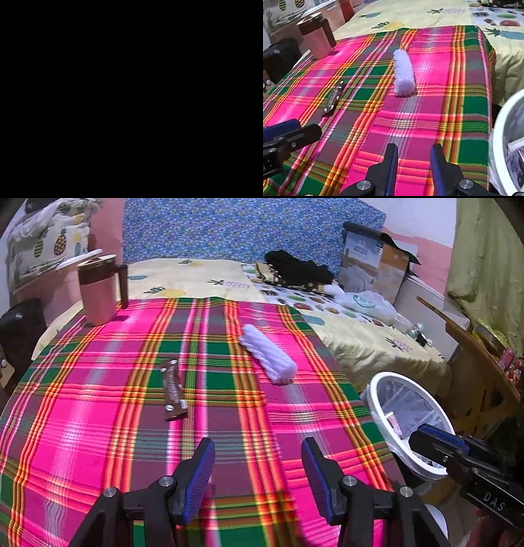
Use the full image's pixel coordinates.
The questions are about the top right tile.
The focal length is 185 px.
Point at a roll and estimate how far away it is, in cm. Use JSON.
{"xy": [403, 76], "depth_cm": 28.6}
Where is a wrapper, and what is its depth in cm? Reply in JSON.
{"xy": [332, 100], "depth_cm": 32.1}
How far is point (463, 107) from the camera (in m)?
0.25
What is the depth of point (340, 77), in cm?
39.5
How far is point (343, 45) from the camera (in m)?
0.55
